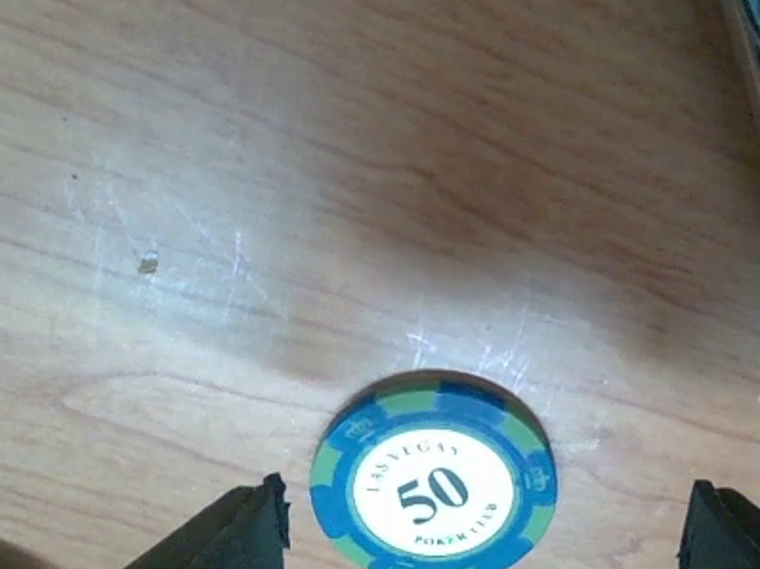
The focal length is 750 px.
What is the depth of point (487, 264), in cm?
10.8
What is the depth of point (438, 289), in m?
0.110
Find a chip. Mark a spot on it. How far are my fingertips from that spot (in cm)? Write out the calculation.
Where the fingertips would meet: pixel (482, 525), depth ≈ 9.5 cm
Chip: pixel (432, 470), depth ≈ 11.9 cm
Ahead = object depth − fingertip depth = 11.9 − 9.5 = 2.4 cm
Right of the fingertips ≈ -0.8 cm
Down from the fingertips ≈ 0.0 cm
Total distance = √(ahead² + right² + down²) = √(2.4² + (-0.8)² + 0.0²) = 2.5 cm
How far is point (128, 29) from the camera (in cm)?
9.5
